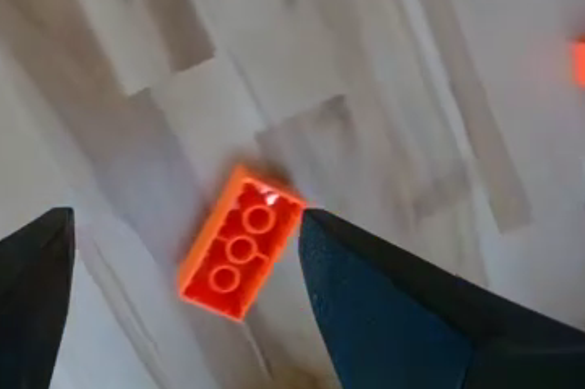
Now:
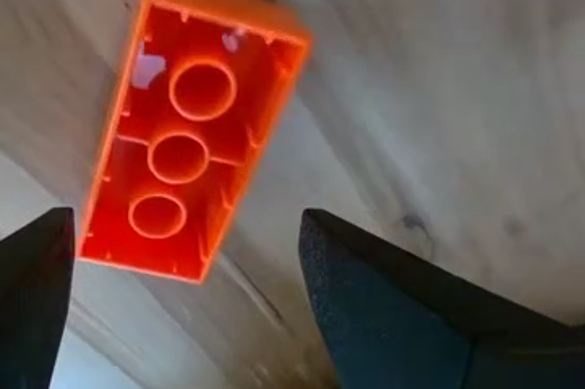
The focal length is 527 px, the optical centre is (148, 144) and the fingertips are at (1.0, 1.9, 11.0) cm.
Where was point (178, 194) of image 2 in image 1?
[237, 269]
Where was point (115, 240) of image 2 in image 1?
[202, 290]
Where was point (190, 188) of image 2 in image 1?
[243, 267]
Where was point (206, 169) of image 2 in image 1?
[252, 258]
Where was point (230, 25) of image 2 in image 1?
[272, 191]
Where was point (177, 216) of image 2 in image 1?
[234, 280]
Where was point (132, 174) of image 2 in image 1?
[214, 255]
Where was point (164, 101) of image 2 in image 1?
[239, 222]
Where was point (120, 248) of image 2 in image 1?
[203, 294]
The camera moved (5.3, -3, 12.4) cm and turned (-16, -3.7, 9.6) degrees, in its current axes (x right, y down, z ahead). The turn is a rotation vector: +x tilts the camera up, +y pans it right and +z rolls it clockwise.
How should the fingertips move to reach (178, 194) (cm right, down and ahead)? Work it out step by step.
In image 1: (237, 269)
Lens distortion: small
Without the rotation = (237, 269) rotated by (16, 3.7, -9.6) degrees = (277, 102)
Disparity in x = 277 - 178 = 99 px
Pixels from centre = 277 - 148 = 129 px
Depth = (focal length * move right - pixels from centre * move ahead) / disparity = (527 * 5.3 - 129 * 12.4) / 99 = (2793.1 - 1599.6) / 99 = 1193.5 / 99 = 12.1 cm
Right of the camera = (x - centre x) * depth / focal length = (178 - 148) * 12.1 / 527 = 0.7 cm
Down from the camera = (y - centre y) * depth / focal length = (194 - 144) * 12.1 / 527 = 1.1 cm
From the fingertips = (right, down, depth) - fingertips = (0.7, 1.1, 12.1) - (1.0, 1.9, 11.0) = (-0.3, -0.8, 1.1) cm
Would the fingertips close on that exact spot? maybe
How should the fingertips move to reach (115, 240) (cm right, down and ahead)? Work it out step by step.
In image 1: (202, 290)
Lens distortion: small
Without the rotation = (202, 290) rotated by (16, 3.7, -9.6) degrees = (245, 127)
Disparity in x = 245 - 115 = 130 px
Pixels from centre = 245 - 148 = 97 px
Depth = (focal length * move right - pixels from centre * move ahead) / disparity = (527 * 5.3 - 97 * 12.4) / 130 = (2793.1 - 1202.8) / 130 = 1590.3 / 130 = 12.2 cm
Right of the camera = (x - centre x) * depth / focal length = (115 - 148) * 12.2 / 527 = -0.8 cm
Down from the camera = (y - centre y) * depth / focal length = (240 - 144) * 12.2 / 527 = 2.2 cm
From the fingertips = (right, down, depth) - fingertips = (-0.8, 2.2, 12.2) - (1.0, 1.9, 11.0) = (-1.8, 0.3, 1.2) cm
Would the fingertips close on that exact spot? maybe
